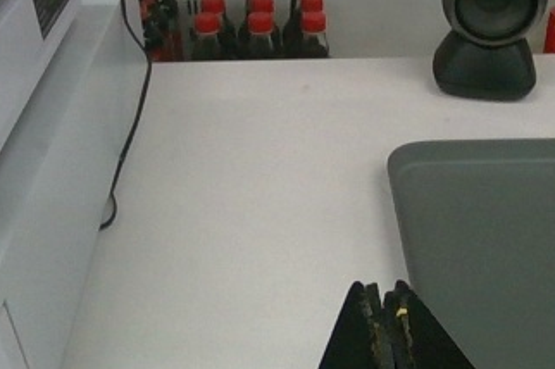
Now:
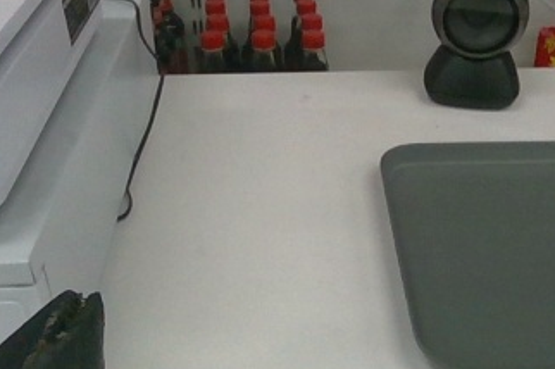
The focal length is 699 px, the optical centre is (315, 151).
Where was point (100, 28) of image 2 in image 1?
[79, 16]
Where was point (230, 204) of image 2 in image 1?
[223, 209]
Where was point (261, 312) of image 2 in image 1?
[257, 337]
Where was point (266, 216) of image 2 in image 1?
[263, 223]
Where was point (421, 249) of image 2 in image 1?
[433, 261]
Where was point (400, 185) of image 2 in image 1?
[410, 187]
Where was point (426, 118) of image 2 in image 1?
[435, 110]
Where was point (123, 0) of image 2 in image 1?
out of view
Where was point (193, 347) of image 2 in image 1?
out of view
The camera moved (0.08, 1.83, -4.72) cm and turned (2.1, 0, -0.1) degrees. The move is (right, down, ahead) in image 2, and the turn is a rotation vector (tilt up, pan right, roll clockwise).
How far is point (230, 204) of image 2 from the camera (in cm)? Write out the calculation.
Match in image 1: (223, 209)
Lens distortion: small
Without the rotation = (223, 209) rotated by (-2.1, 0, 0.1) degrees = (223, 235)
Shift in y = 235 - 204 = 31 px
Pixels from centre = 235 - 151 = 84 px
Depth = (focal length × move down - pixels from centre × move ahead) / shift = (699 × 1.83 - 84 × (-4.72)) / 31 = (1279.17 - (-396.48)) / 31 = 1675.65 / 31 = 54.1 cm
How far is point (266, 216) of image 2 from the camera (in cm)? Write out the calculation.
Match in image 1: (263, 223)
Lens distortion: small
Without the rotation = (263, 223) rotated by (-2.1, 0, 0.1) degrees = (263, 249)
Shift in y = 249 - 216 = 33 px
Pixels from centre = 249 - 151 = 98 px
Depth = (focal length × move down - pixels from centre × move ahead) / shift = (699 × 1.83 - 98 × (-4.72)) / 33 = (1279.17 - (-462.56)) / 33 = 1741.73 / 33 = 52.8 cm
